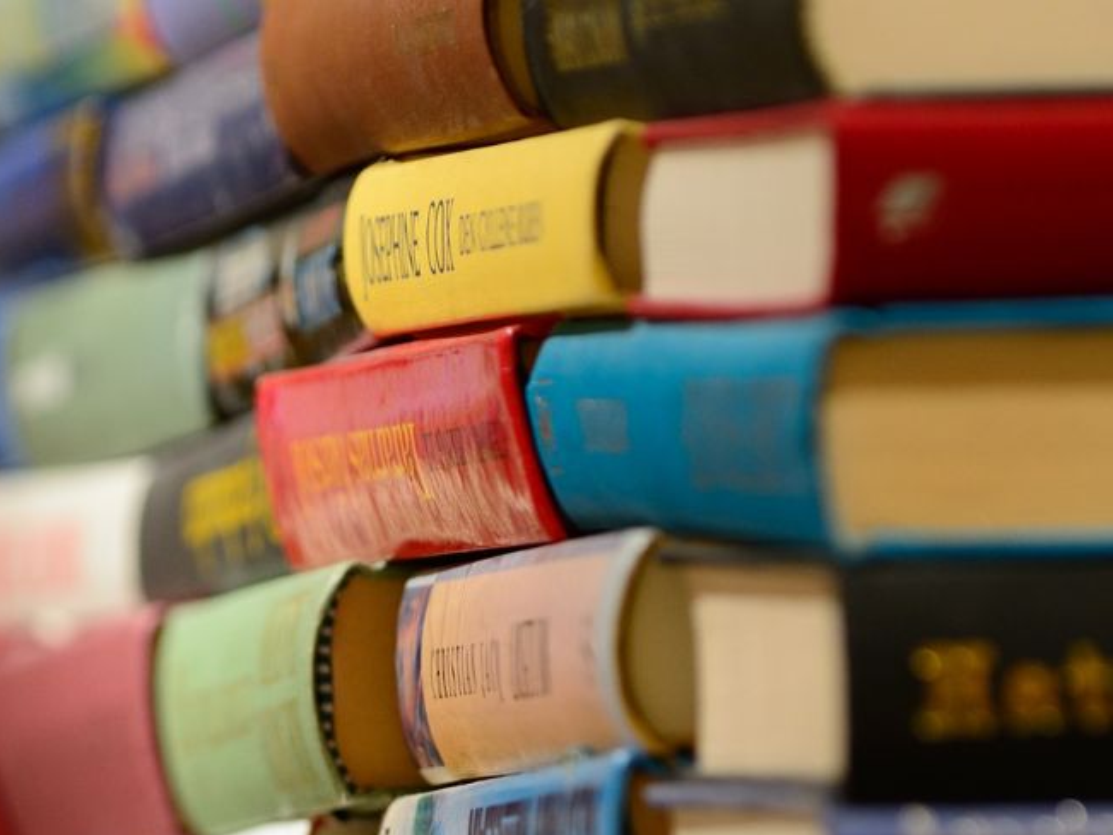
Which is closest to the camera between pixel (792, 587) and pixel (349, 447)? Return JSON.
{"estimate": "pixel (792, 587)"}

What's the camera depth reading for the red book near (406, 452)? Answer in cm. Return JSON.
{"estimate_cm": 116.3}

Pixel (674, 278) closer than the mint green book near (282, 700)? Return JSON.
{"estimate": true}

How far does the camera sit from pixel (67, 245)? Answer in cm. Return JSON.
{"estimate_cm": 141.9}

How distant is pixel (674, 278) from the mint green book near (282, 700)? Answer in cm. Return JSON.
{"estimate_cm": 19.7}

